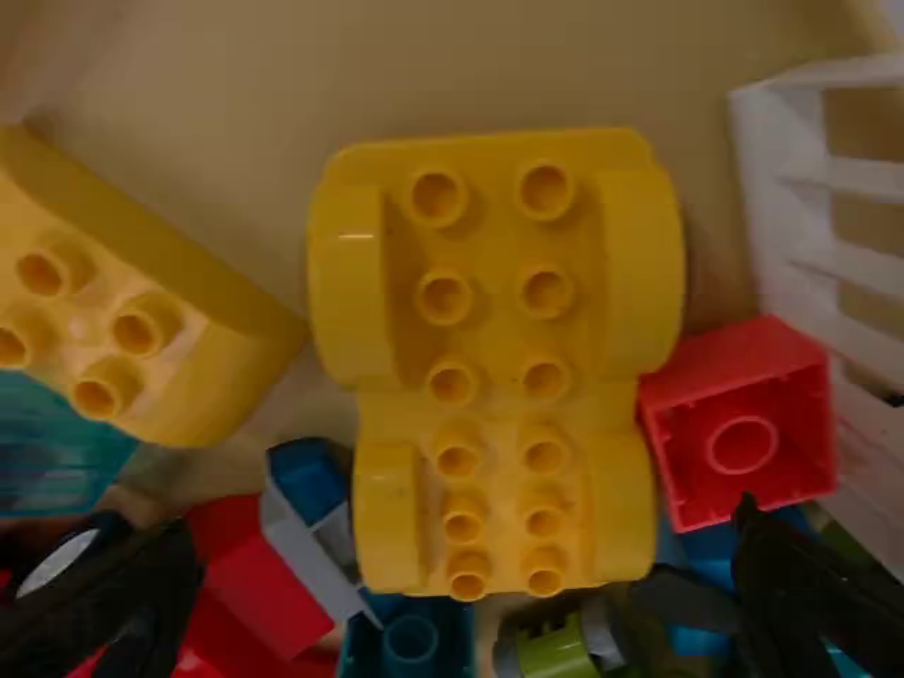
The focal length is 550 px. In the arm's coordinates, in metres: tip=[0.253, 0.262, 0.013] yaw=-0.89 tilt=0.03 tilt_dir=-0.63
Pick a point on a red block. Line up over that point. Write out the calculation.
Red block: at (742, 431)
Going straight down, the gripper lands at: (464, 491)
Gap right in the picture ≈ 0.055 m
Gap up in the picture ≈ 0.009 m
Picture right, in the arm's axes = (cos(yaw), sin(yaw)) = (cos(-0.89), sin(-0.89)) = (0.629, -0.777)
Picture up, in the arm's axes = (-sin(yaw), cos(yaw)) = (0.777, 0.629)
Move = gap right × picture right + gap up × picture up = 0.055 × (0.629, -0.777) + 0.009 × (0.777, 0.629) = (0.042, -0.037) m
New position = tip + move = (0.253, 0.262) + (0.042, -0.037) = (0.295, 0.225) m
Distance to move = √(0.042² + (-0.037)²) = 0.056 m
Already lined up (within 0.02 m)? 0.056 ≥ 0.02, so no
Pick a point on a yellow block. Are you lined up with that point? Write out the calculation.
Yellow block: at (129, 312)
Going straight down, the gripper lands at: (464, 491)
Gap right in the picture ≈ -0.055 m
Gap up in the picture ≈ 0.037 m
Picture right, in the arm's axes = (cos(yaw), sin(yaw)) = (cos(-0.89), sin(-0.89)) = (0.629, -0.777)
Picture up, in the arm's axes = (-sin(yaw), cos(yaw)) = (0.777, 0.629)
Move = gap right × picture right + gap up × picture up = -0.055 × (0.629, -0.777) + 0.037 × (0.777, 0.629) = (-0.006, 0.066) m
New position = tip + move = (0.253, 0.262) + (-0.006, 0.066) = (0.247, 0.328) m
Distance to move = √((-0.006)² + 0.066²) = 0.066 m
Lined up (within 0.02 m)? 0.066 ≥ 0.02, so no
